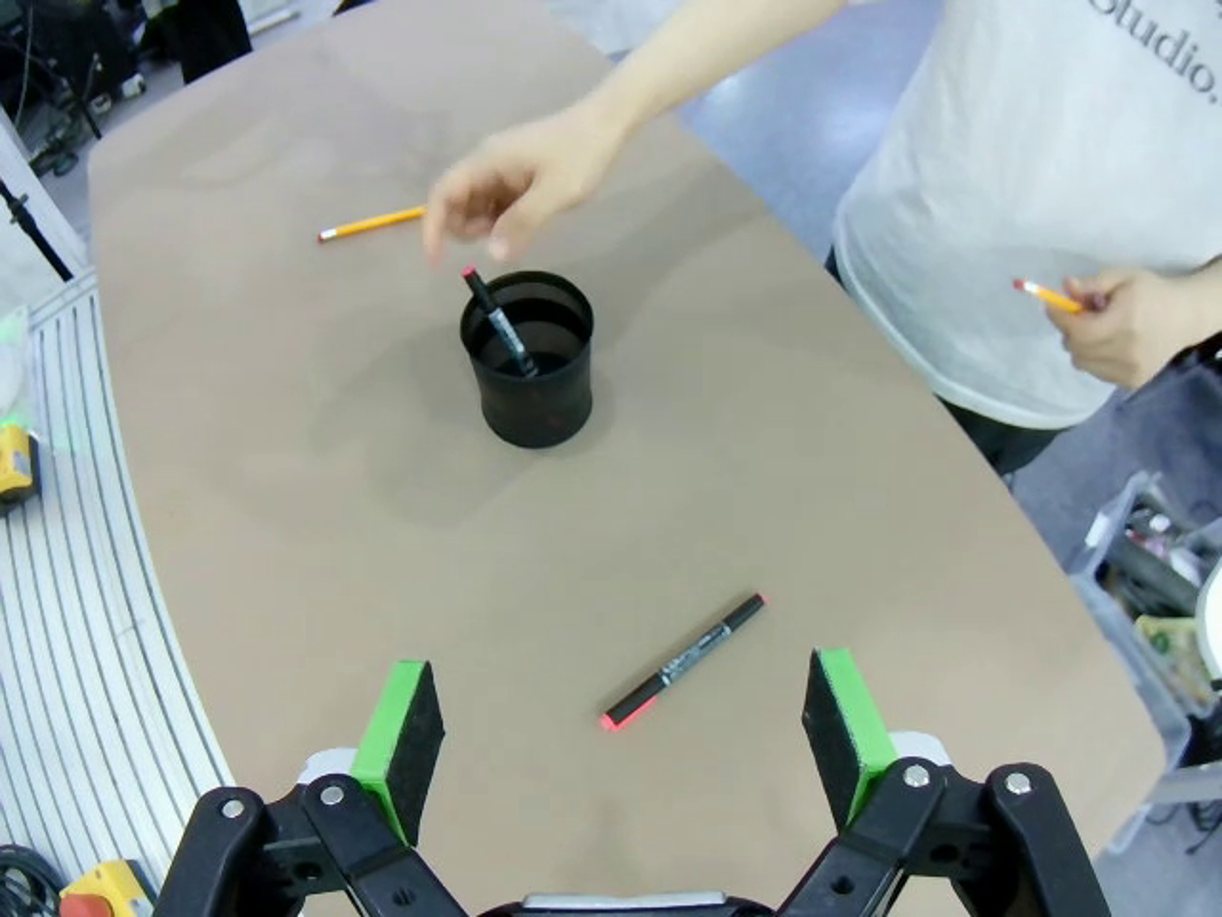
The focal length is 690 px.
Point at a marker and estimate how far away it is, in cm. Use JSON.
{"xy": [642, 696], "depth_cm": 42.0}
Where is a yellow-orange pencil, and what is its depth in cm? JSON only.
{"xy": [337, 230], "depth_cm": 56.3}
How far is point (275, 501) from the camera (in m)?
0.470
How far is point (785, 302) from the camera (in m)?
0.551
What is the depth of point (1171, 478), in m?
1.564
